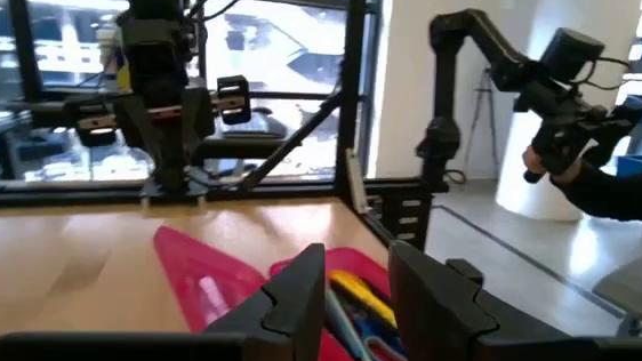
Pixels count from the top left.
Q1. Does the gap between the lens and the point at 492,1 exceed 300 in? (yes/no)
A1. no

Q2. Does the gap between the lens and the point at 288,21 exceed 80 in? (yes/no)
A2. yes

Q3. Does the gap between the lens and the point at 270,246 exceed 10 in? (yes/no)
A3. yes

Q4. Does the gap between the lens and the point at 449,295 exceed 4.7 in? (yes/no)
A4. no

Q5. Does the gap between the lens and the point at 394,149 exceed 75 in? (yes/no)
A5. yes

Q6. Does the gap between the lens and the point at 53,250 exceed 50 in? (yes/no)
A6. no

